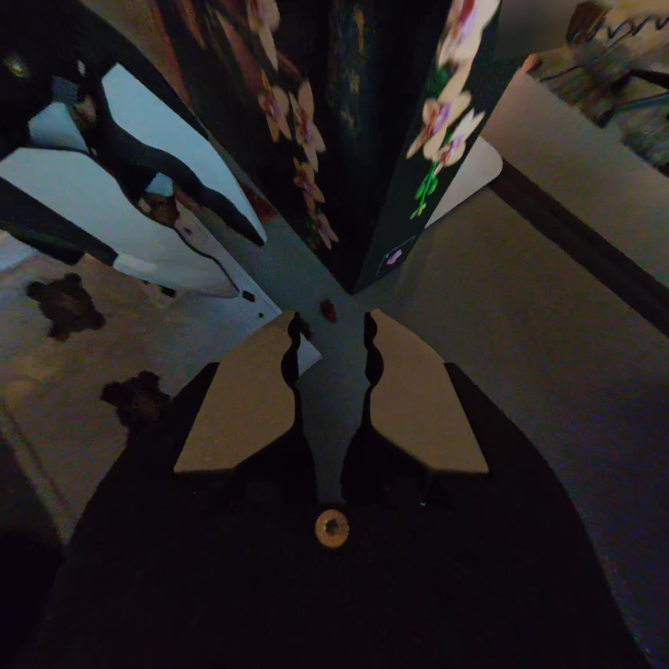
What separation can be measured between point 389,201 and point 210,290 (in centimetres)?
10.0

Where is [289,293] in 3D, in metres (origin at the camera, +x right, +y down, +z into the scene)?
(-0.036, -0.032, 0.219)

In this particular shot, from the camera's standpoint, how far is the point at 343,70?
4.18 inches

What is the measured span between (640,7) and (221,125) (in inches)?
79.97

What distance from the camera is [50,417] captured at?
0.570 feet

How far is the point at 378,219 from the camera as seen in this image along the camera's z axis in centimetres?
14.2

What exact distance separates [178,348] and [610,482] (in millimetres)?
318

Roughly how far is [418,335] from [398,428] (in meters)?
0.158

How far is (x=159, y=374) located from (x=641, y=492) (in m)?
0.345

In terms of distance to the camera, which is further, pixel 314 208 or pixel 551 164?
pixel 551 164

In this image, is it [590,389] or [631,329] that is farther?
[631,329]

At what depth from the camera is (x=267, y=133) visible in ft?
0.580

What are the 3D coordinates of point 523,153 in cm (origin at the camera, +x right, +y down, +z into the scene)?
(20.5, -19.6, 30.4)

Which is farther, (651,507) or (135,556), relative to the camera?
(651,507)

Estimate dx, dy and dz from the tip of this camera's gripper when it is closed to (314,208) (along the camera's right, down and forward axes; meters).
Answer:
(-0.012, -0.073, 0.042)

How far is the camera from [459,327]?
0.743ft

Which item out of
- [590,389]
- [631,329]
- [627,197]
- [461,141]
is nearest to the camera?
[461,141]

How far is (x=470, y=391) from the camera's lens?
0.271ft

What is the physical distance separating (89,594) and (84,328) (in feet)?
0.673

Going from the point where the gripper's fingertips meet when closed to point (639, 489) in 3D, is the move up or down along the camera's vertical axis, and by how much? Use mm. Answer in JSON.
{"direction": "down", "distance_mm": 120}

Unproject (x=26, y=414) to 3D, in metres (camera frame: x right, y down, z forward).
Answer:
(-0.190, 0.049, 0.173)

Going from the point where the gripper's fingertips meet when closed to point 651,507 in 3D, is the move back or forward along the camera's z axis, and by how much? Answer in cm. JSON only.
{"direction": "forward", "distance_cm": 5.2}

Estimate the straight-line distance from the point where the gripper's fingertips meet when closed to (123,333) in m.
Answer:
0.155

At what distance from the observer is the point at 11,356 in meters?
0.183

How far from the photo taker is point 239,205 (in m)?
0.152

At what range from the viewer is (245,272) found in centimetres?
22.1

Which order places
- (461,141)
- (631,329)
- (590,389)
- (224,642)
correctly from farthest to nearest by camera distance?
1. (631,329)
2. (590,389)
3. (461,141)
4. (224,642)
